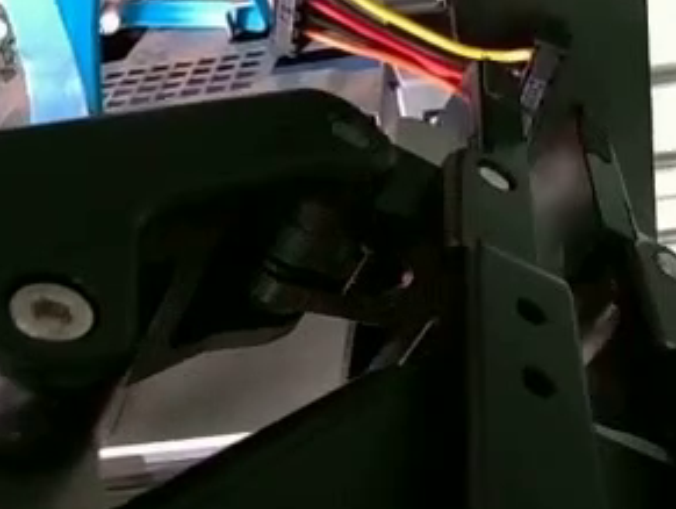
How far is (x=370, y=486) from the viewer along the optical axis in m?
0.076

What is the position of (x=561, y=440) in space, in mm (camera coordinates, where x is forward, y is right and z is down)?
(78, 19, 16)

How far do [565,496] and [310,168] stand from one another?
0.155 feet

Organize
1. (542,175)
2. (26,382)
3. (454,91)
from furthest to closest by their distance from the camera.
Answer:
(454,91) → (542,175) → (26,382)

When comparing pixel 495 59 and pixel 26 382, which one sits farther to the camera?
pixel 495 59

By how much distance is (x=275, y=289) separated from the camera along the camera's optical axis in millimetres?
109

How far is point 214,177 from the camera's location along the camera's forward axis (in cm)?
9.5

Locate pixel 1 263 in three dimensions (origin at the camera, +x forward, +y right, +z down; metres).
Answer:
(0.076, -0.026, 0.001)

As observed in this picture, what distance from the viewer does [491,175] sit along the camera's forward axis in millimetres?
122

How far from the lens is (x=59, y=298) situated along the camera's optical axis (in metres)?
0.075

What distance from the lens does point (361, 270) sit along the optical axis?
0.378 feet

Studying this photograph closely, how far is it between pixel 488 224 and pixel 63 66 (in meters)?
0.070

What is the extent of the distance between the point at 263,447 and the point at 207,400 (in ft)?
0.621

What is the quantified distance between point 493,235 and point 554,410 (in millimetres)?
31

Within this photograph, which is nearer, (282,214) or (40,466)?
(40,466)

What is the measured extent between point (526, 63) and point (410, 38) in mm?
22

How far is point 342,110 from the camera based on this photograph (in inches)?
4.58

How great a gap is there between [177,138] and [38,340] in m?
0.033

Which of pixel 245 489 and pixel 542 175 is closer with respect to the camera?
pixel 245 489

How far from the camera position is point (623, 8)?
6.31 inches

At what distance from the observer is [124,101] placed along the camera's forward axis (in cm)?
23.5

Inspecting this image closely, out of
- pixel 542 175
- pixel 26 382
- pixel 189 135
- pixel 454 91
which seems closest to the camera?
pixel 26 382

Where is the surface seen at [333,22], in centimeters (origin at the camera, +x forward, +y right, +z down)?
(16.9, -0.1, -4.3)
